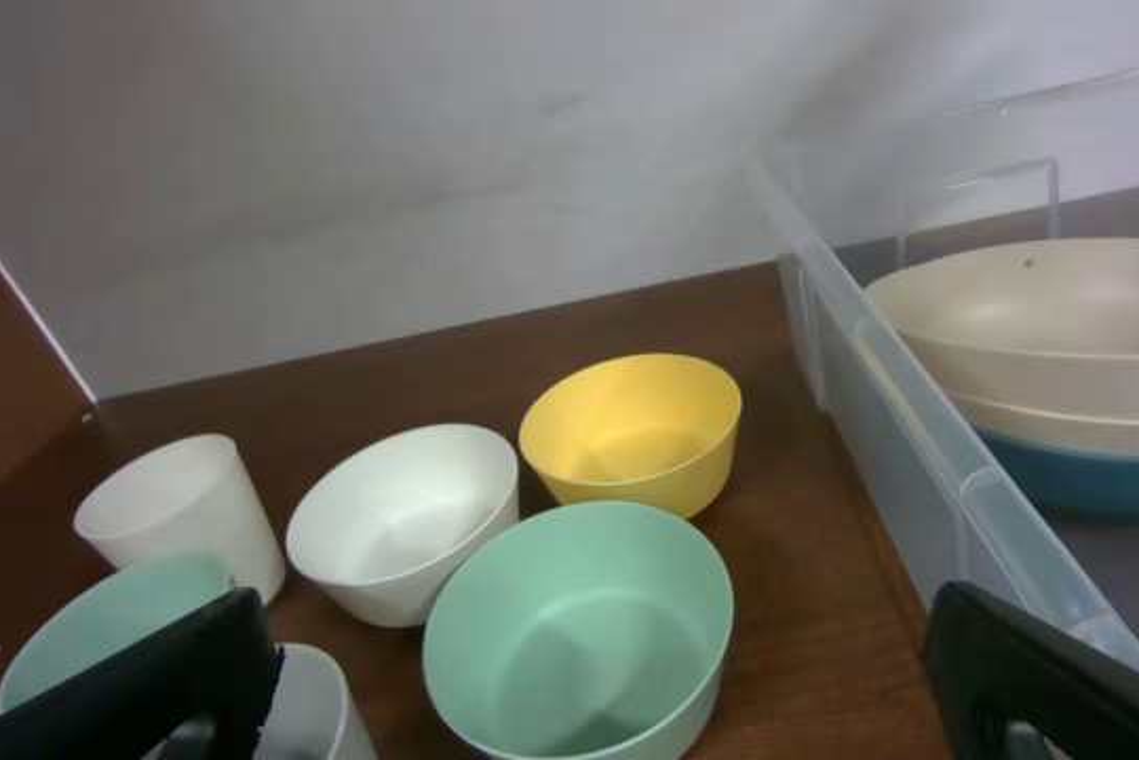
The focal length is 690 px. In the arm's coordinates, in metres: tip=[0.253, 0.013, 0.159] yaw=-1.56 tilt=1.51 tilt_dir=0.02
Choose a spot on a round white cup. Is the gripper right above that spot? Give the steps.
Round white cup: at (410, 505)
Where the gripper would land: below the image
Error right in the image ≈ -0.147 m
Error up in the image ≈ 0.241 m
Image right, in the arm's axes = (cos(yaw), sin(yaw)) = (cos(-1.56), sin(-1.56)) = (0.011, -1.000)
Image up, in the arm's axes = (-sin(yaw), cos(yaw)) = (1.000, 0.011)
Move = error right × image right + error up × image up = -0.147 × (0.011, -1.000) + 0.241 × (1.000, 0.011) = (0.239, 0.150) m
Target = tip + move = (0.253, 0.013) + (0.239, 0.150) = (0.492, 0.163) m
Length of the move = √(0.239² + 0.150²) = 0.282 m
Lined up (within 0.02 m)? 0.282 ≥ 0.02, so no
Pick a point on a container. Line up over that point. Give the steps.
Container: at (631, 429)
Where the gripper would land: below the image
Error right in the image ≈ -0.019 m
Error up in the image ≈ 0.289 m
Image right, in the arm's axes = (cos(yaw), sin(yaw)) = (cos(-1.56), sin(-1.56)) = (0.011, -1.000)
Image up, in the arm's axes = (-sin(yaw), cos(yaw)) = (1.000, 0.011)
Move = error right × image right + error up × image up = -0.019 × (0.011, -1.000) + 0.289 × (1.000, 0.011) = (0.289, 0.022) m
Target = tip + move = (0.253, 0.013) + (0.289, 0.022) = (0.542, 0.035) m
Length of the move = √(0.289² + 0.022²) = 0.290 m
Lined up before moving (within 0.02 m)? 0.290 ≥ 0.02, so no
